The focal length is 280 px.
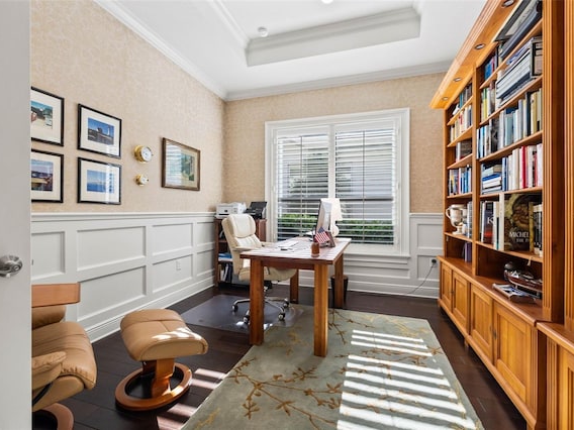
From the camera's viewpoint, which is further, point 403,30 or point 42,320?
point 403,30

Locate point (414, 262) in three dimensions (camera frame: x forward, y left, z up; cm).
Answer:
(370, -167, -63)

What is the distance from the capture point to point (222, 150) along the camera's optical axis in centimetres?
450

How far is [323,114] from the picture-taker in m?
4.08

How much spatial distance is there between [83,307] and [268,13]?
3.31m

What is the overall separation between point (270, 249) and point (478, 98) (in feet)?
7.18

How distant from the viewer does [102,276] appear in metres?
2.48

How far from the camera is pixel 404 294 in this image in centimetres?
372

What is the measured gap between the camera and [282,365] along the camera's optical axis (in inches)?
79.9

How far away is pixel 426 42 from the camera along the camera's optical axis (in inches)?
123

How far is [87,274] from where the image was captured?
2338 mm

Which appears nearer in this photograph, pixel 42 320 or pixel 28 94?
pixel 28 94

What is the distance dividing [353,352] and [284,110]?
3.41 metres

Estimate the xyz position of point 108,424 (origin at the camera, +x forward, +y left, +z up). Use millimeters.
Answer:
(1488, 941, -1106)

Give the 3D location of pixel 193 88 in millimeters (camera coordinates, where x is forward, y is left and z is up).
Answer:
(3747, 1241, 1685)

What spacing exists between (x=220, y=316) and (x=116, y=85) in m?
2.47

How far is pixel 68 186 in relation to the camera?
2.24 metres

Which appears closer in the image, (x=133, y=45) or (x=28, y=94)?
(x=28, y=94)

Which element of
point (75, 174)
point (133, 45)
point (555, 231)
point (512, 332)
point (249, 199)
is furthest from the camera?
point (249, 199)

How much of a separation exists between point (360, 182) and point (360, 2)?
2054 millimetres

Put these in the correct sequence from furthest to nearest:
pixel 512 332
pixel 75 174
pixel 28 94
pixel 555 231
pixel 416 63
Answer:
pixel 416 63, pixel 75 174, pixel 512 332, pixel 555 231, pixel 28 94

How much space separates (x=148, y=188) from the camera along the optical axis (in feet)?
9.93

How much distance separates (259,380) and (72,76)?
269cm
